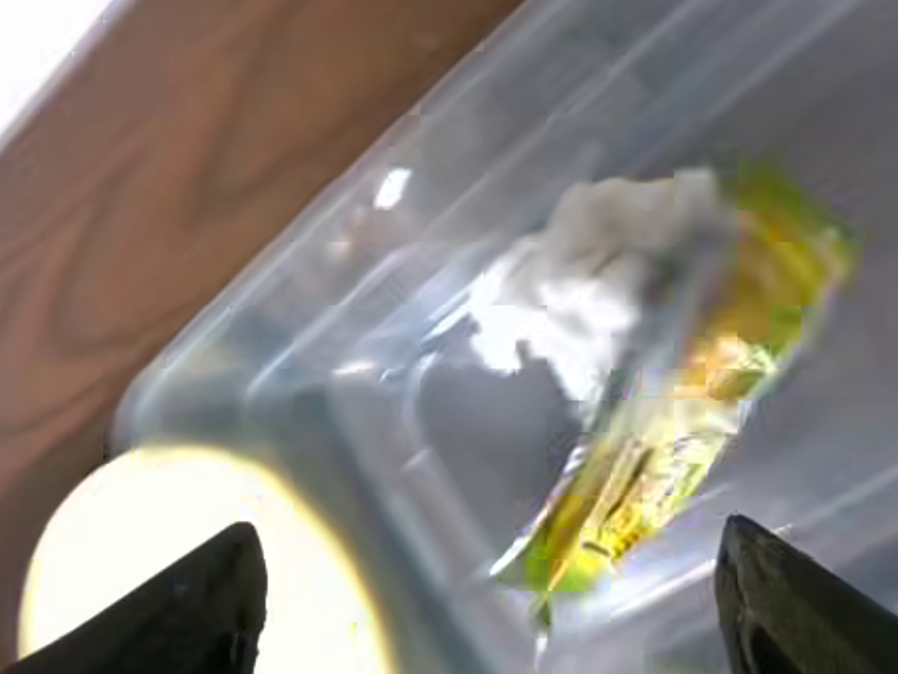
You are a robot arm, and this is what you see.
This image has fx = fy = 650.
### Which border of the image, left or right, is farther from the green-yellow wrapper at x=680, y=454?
left

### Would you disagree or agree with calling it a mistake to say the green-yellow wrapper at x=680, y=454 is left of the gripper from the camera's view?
agree

